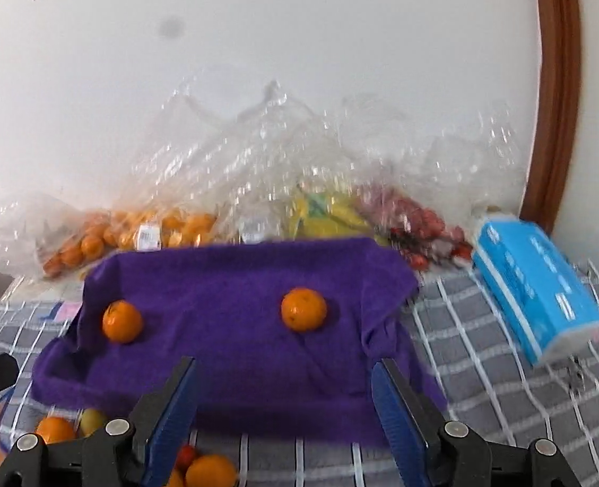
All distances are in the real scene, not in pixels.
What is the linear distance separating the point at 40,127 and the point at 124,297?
36.8cm

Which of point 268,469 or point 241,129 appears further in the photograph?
point 241,129

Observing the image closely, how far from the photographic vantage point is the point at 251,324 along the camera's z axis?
31.5 centimetres

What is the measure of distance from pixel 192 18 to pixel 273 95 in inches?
6.62

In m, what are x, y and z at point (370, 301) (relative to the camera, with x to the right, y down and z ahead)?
(0.066, 0.053, 0.296)

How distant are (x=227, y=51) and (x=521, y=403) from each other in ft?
1.72

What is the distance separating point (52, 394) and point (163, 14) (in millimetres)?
491

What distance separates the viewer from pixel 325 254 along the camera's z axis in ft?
1.20

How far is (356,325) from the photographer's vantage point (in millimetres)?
300

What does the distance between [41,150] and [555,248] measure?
780 mm

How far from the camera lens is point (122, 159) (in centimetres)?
46.5

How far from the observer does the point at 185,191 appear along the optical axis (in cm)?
43.2

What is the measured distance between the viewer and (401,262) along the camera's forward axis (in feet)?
1.11

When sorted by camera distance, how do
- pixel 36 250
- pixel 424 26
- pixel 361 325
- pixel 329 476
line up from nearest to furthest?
pixel 329 476 < pixel 361 325 < pixel 36 250 < pixel 424 26

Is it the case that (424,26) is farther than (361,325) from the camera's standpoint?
Yes

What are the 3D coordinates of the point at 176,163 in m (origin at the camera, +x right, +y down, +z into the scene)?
(-0.167, -0.114, 0.420)

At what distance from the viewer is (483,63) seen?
15.51 inches

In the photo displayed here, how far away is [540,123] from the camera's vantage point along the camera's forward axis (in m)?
0.43

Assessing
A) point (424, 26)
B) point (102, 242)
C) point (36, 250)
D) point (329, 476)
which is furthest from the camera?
point (102, 242)

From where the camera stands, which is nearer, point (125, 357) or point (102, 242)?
point (125, 357)

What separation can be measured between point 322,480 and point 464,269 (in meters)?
0.28

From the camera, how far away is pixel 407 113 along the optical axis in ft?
1.45

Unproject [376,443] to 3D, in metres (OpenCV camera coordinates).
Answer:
(0.058, 0.145, 0.203)
